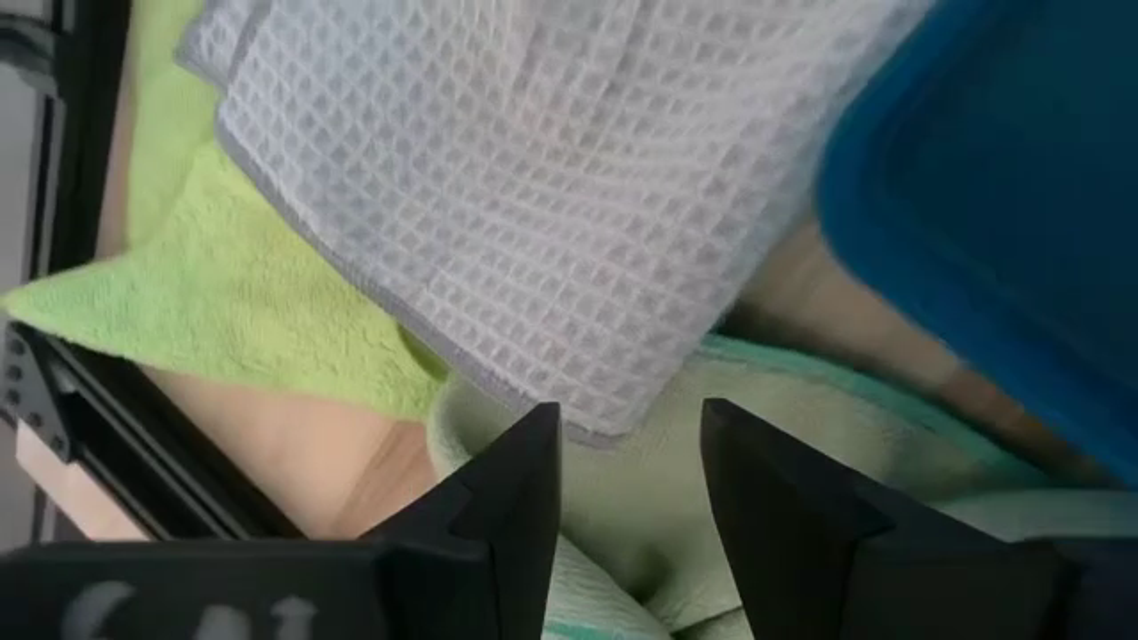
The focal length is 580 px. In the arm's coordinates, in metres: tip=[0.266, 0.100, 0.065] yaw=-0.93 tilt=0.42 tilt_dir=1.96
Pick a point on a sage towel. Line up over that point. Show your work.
Sage towel: pixel (623, 532)
Spot straight below the gripper: (678, 364)
Offset right in the picture ~ -0.023 m
Offset up in the picture ~ -0.073 m
Picture right, in the arm's axes = (cos(yaw), sin(yaw)) = (cos(-0.93), sin(-0.93)) = (0.598, -0.802)
Picture up, in the arm's axes = (-sin(yaw), cos(yaw)) = (0.802, 0.598)
Move = offset right * picture right + offset up * picture up = -0.023 * (0.598, -0.802) + (-0.073) * (0.802, 0.598) = (-0.072, -0.025) m
Target = tip + move = (0.266, 0.100) + (-0.072, -0.025) = (0.194, 0.075) m
Distance to move = sqrt((-0.072)**2 + (-0.025)**2) = 0.076 m
Lined up before moving (within 0.02 m)? 0.076 >= 0.02, so no
